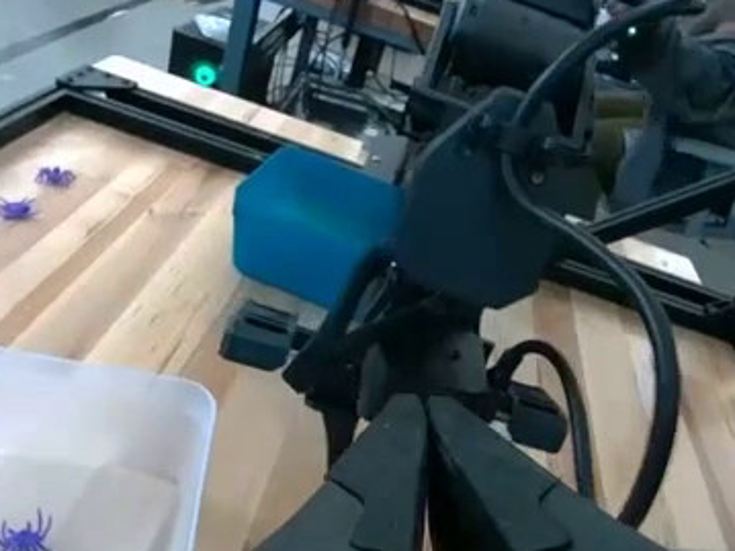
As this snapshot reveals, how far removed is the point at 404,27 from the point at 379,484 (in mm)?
1626

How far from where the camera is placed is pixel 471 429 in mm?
89

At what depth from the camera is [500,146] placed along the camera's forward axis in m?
0.237

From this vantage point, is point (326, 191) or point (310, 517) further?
point (326, 191)

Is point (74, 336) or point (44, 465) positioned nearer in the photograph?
point (44, 465)

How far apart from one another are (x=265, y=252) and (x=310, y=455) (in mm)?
177

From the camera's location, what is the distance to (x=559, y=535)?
61mm

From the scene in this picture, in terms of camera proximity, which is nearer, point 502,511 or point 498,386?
point 502,511

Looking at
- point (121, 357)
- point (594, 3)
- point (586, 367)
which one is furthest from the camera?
point (586, 367)

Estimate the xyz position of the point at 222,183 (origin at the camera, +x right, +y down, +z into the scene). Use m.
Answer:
(-0.140, -0.088, 0.648)

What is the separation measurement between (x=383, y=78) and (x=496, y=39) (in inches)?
112.72

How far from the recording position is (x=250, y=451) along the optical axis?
390 millimetres

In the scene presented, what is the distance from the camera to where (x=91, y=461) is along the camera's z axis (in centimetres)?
34.9

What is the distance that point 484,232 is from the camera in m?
0.241

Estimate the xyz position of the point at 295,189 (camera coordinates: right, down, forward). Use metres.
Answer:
(-0.063, -0.075, 0.592)

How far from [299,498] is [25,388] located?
157 mm

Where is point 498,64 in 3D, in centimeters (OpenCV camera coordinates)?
(5.8, -9.3, 29.9)

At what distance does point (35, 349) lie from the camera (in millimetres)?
406

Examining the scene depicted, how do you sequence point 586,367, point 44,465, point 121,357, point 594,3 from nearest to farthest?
point 594,3, point 44,465, point 121,357, point 586,367

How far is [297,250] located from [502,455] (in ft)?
1.420

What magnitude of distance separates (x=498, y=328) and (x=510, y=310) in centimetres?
3.8

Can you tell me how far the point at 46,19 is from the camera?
3.254m

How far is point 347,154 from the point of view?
0.787m
